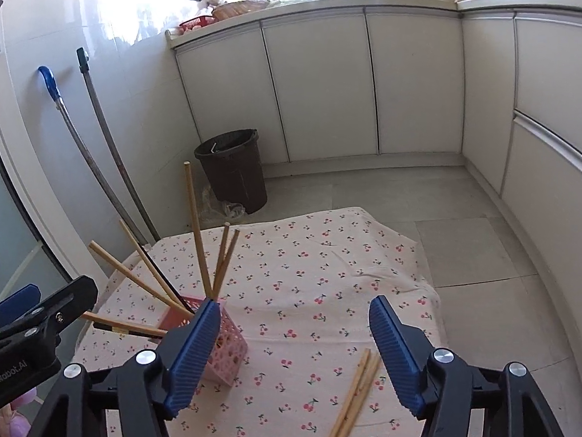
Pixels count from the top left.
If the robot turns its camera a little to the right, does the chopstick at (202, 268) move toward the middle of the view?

No.

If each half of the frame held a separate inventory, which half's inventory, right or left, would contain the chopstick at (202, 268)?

Left.

